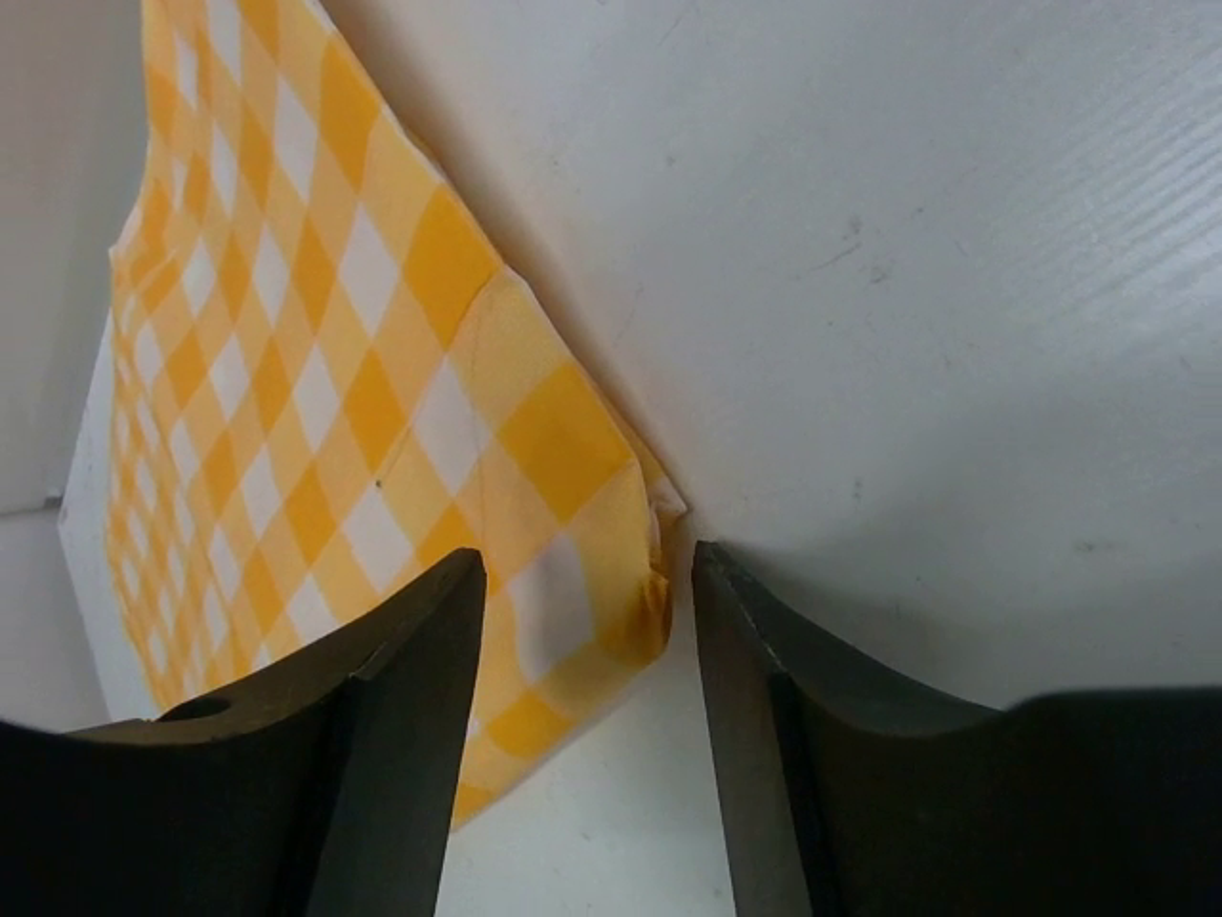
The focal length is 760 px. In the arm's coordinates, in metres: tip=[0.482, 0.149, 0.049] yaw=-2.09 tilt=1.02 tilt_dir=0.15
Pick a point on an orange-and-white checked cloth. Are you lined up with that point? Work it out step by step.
Orange-and-white checked cloth: pixel (350, 400)
Going straight down, the gripper lands at: (593, 560)
Offset right in the picture ≈ -0.096 m
Offset up in the picture ≈ 0.029 m
Picture right, in the arm's axes = (cos(yaw), sin(yaw)) = (cos(-2.09), sin(-2.09)) = (-0.496, -0.868)
Picture up, in the arm's axes = (-sin(yaw), cos(yaw)) = (0.868, -0.496)
Move = offset right × picture right + offset up × picture up = -0.096 × (-0.496, -0.868) + 0.029 × (0.868, -0.496) = (0.073, 0.069) m
New position = tip + move = (0.482, 0.149) + (0.073, 0.069) = (0.555, 0.218) m
Distance to move = √(0.073² + 0.069²) = 0.100 m
Lined up (within 0.02 m)? 0.100 ≥ 0.02, so no
